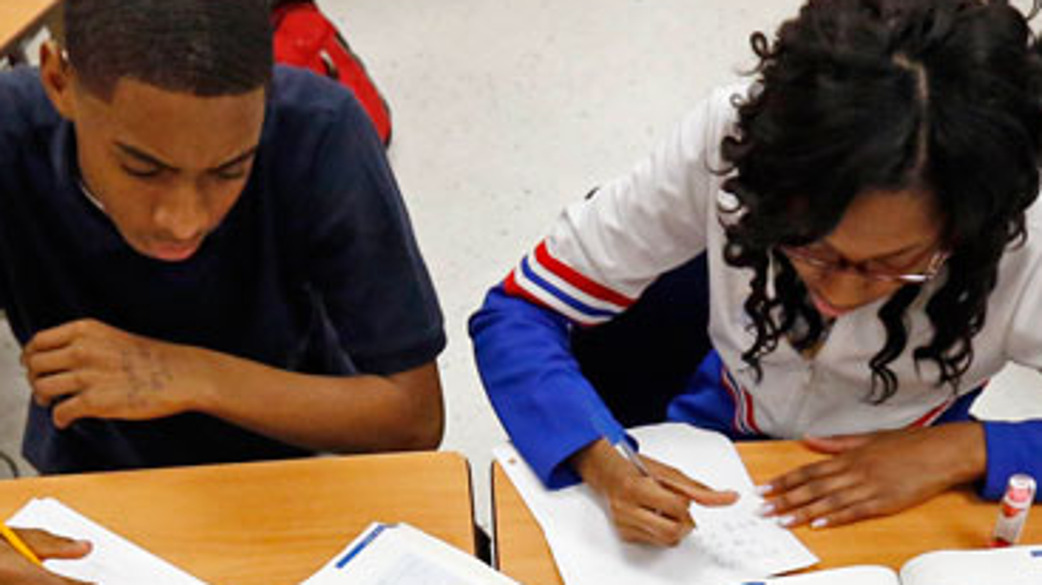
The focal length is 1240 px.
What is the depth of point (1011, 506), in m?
1.17
